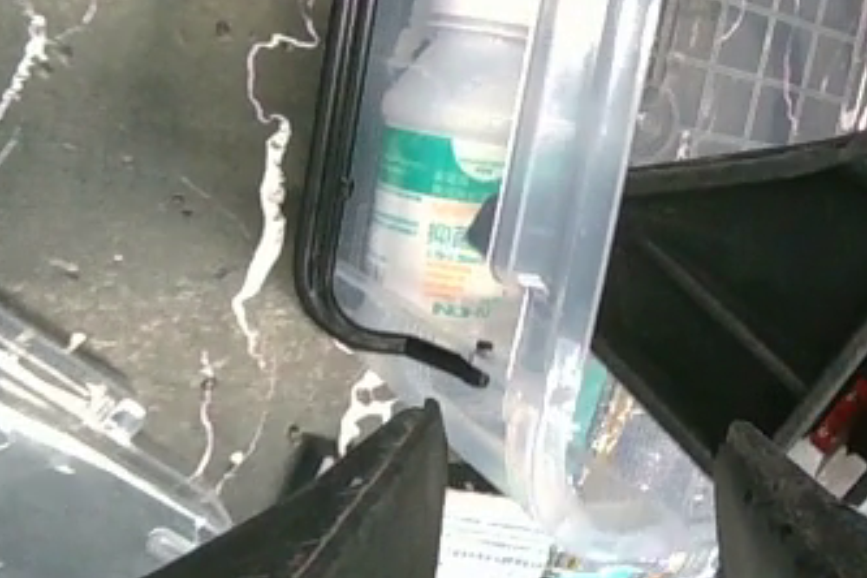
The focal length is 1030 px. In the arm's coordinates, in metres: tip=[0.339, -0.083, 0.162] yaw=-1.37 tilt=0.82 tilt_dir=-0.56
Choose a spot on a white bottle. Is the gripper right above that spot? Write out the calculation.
White bottle: pixel (446, 113)
Spot straight below the gripper: (248, 237)
Error right in the image ~ 0.038 m
Error up in the image ~ 0.032 m
Image right, in the arm's axes = (cos(yaw), sin(yaw)) = (cos(-1.37), sin(-1.37)) = (0.199, -0.980)
Image up, in the arm's axes = (-sin(yaw), cos(yaw)) = (0.980, 0.199)
Move = error right * image right + error up * image up = 0.038 * (0.199, -0.980) + 0.032 * (0.980, 0.199) = (0.039, -0.031) m
New position = tip + move = (0.339, -0.083) + (0.039, -0.031) = (0.378, -0.114) m
Distance to move = sqrt(0.039**2 + (-0.031)**2) = 0.050 m
Lined up (within 0.02 m)? 0.050 >= 0.02, so no
